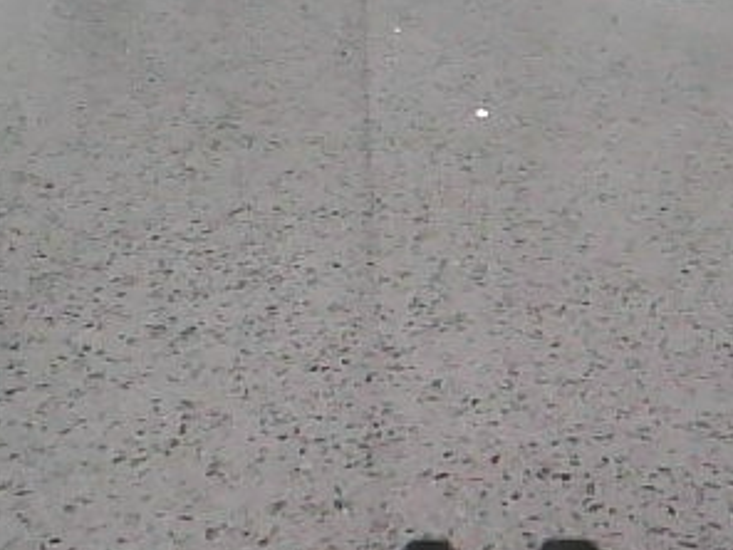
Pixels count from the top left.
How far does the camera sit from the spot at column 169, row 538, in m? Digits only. 0.234
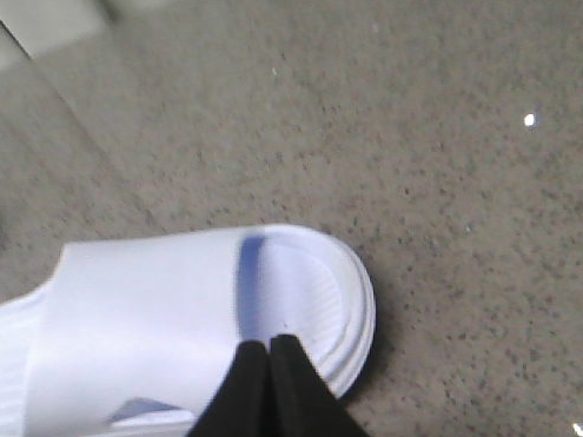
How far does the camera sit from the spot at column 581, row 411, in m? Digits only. 0.190
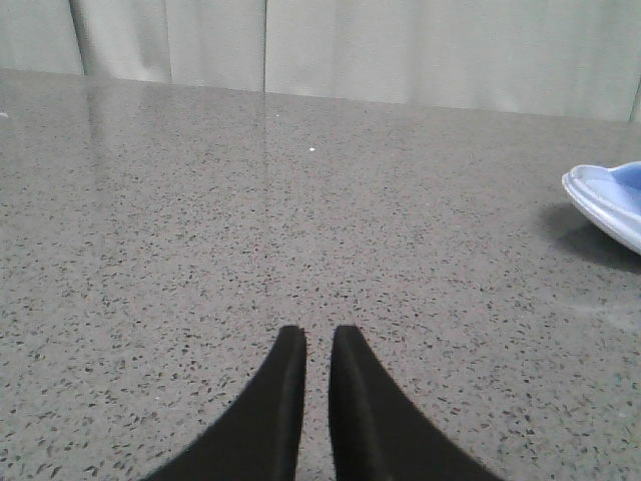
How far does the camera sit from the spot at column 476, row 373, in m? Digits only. 0.210
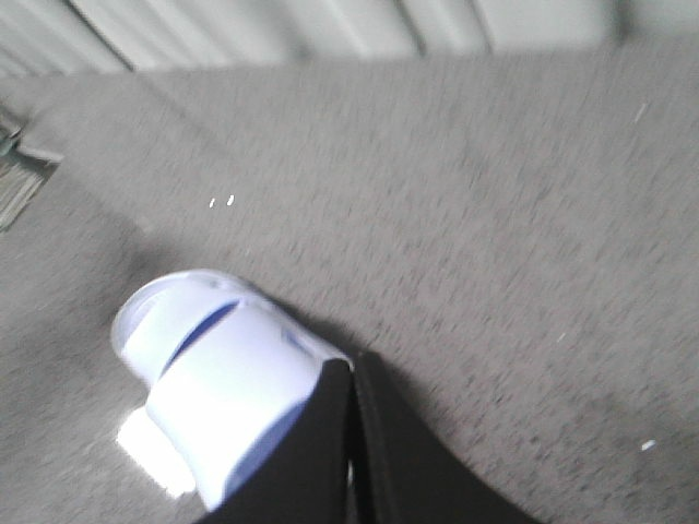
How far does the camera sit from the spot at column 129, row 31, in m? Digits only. 0.745
